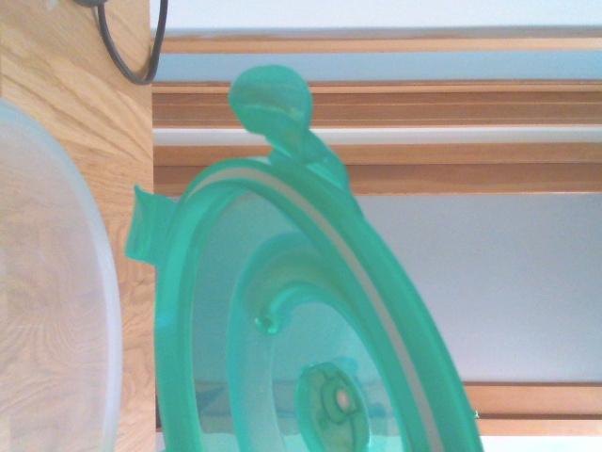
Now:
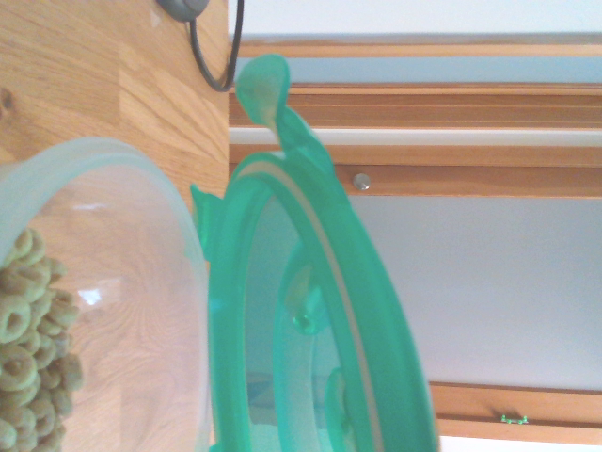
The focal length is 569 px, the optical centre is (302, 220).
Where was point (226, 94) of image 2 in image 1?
[148, 88]
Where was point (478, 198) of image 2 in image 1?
[427, 197]
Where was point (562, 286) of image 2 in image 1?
[508, 283]
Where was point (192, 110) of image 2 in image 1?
[103, 104]
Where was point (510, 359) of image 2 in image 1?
[460, 355]
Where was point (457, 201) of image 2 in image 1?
[407, 201]
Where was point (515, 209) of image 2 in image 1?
[463, 207]
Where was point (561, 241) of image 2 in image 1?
[506, 238]
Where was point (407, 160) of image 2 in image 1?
[357, 160]
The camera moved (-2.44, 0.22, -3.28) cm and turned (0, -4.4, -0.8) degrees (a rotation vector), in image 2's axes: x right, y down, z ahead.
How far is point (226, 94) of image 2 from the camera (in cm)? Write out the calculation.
Match in image 1: (148, 88)
Lens distortion: small
With the camera's turn undone = (148, 88) rotated by (0, 4.4, 0.8) degrees = (196, 88)
Parallax in x = 196 - 226 = -30 px
Pixels from centre = 196 - 302 = -106 px
Depth = (focal length × move right - pixels from centre × move ahead) / parallax = (569 × (-2.44) - (-106) × (-3.28)) / (-30) = (-1388.36 - 347.68) / (-30) = -1736.04 / (-30) = 57.9 cm
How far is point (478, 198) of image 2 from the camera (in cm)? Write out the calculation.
Match in image 1: (427, 197)
Lens distortion: small
With the camera's turn undone = (427, 197) rotated by (0, 4.4, 0.8) degrees = (474, 199)
Parallax in x = 474 - 478 = -4 px, too small to triangulate
Depth ≈ 238.2 cm
